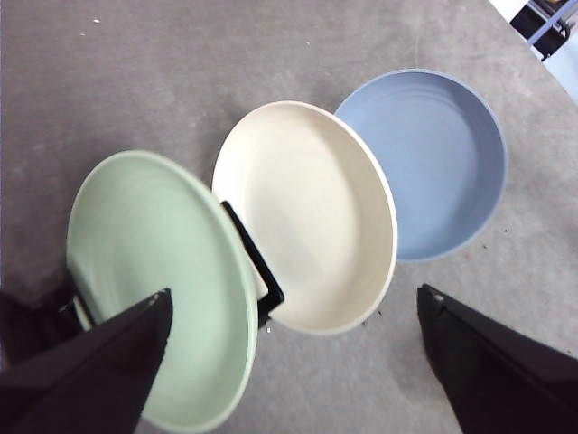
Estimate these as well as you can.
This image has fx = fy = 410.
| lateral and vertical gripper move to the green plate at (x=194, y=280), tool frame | Left by 7.3 centimetres, then down by 7.6 centimetres. |
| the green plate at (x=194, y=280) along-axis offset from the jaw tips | 14.8 centimetres. |
